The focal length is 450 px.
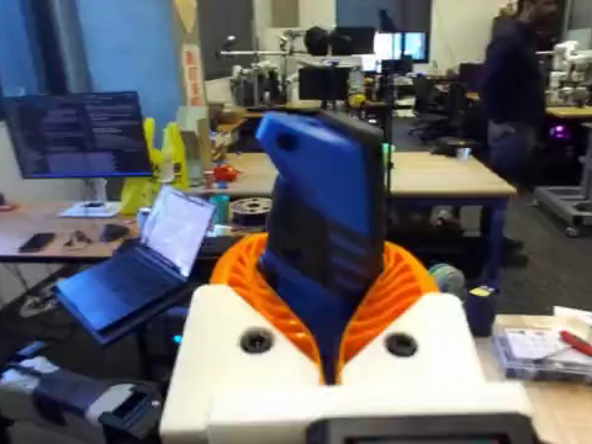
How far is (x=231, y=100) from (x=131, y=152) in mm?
4304

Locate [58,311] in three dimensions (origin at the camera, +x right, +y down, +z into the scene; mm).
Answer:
(-1443, 545, 2819)

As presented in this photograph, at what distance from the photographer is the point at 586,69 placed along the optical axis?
4462mm

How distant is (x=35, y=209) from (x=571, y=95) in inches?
184.48

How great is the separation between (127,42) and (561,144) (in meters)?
3.925

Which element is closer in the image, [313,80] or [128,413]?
[128,413]

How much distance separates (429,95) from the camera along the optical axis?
765.9 cm

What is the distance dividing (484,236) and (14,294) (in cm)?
283.5

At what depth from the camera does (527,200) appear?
4.178 m

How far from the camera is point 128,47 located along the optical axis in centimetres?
297.6

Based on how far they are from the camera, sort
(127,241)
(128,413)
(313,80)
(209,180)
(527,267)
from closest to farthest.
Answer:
(128,413)
(127,241)
(209,180)
(527,267)
(313,80)

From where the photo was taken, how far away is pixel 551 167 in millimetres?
4359

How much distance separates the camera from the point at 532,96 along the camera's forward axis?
277.7 cm

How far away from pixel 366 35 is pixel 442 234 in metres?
5.781

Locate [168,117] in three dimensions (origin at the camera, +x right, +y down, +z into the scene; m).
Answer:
(-0.872, -0.717, 3.124)

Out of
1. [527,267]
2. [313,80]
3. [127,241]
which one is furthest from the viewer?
[313,80]

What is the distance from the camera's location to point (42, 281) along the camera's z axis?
308.5cm

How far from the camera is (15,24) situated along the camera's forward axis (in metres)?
2.858

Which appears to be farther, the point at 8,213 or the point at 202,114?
the point at 202,114

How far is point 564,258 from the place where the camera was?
3.036m

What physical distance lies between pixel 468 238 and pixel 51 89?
2.847 meters

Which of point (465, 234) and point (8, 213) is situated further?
point (465, 234)

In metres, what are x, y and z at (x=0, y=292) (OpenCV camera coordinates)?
(-1.779, 0.428, 2.803)
